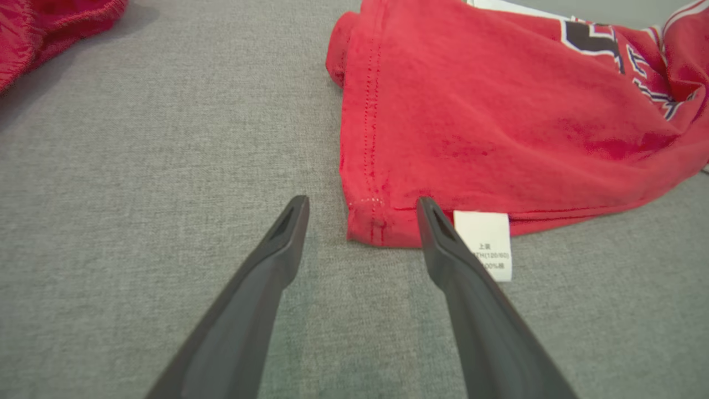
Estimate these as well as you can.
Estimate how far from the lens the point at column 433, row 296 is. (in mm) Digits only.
120

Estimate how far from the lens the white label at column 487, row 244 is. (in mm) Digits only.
124

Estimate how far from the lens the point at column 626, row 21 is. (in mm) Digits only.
362

